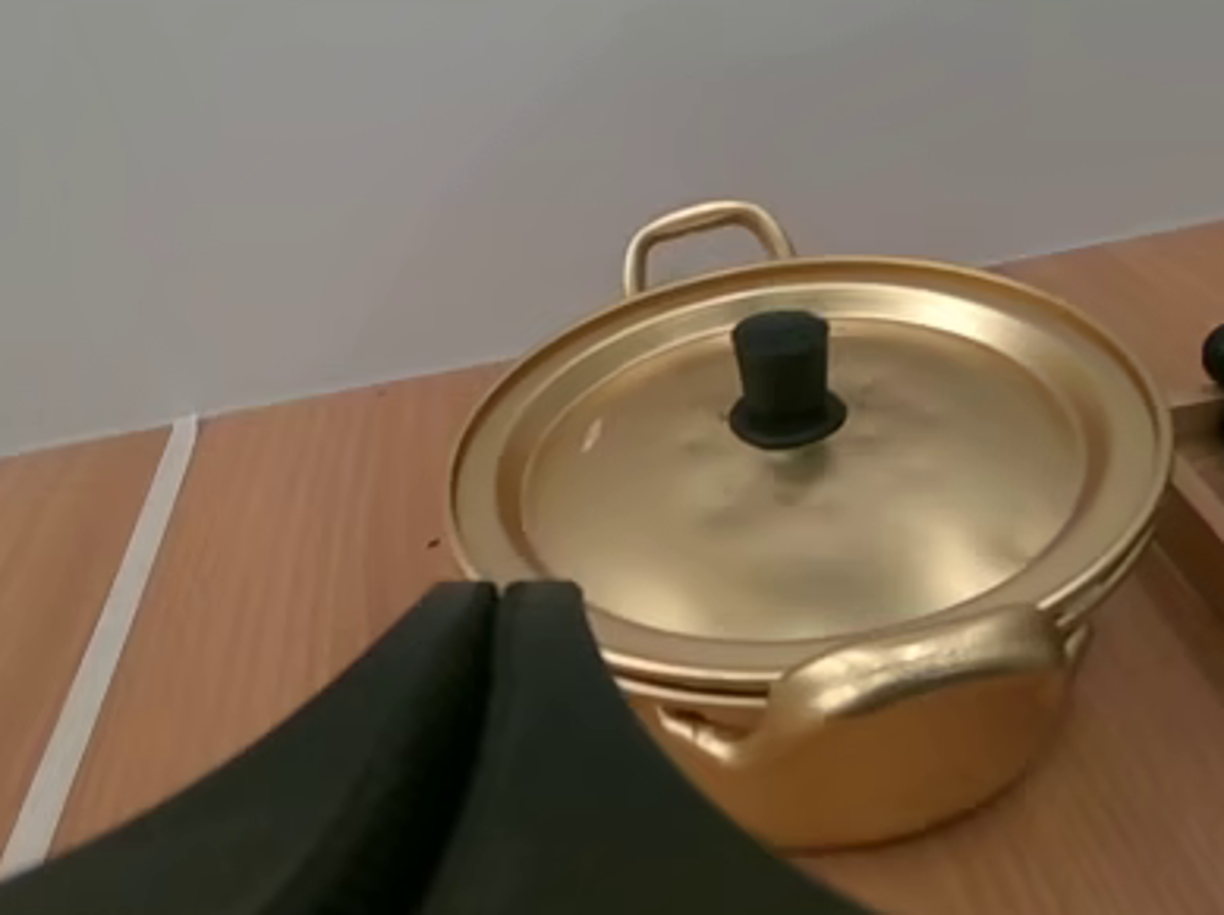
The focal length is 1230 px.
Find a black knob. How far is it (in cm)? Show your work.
Location: (781, 378)
Endpoints: (786, 309), (786, 448)
Size in the image = 448 - 309 = 139 px
Actual size ≈ 3.2 cm
Distance = focal length · actual size / size in the image = 1230 · 3.2 / 139 = 28.3 cm
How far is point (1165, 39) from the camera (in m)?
0.478
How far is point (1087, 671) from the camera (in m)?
0.313
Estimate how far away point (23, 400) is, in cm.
49.2
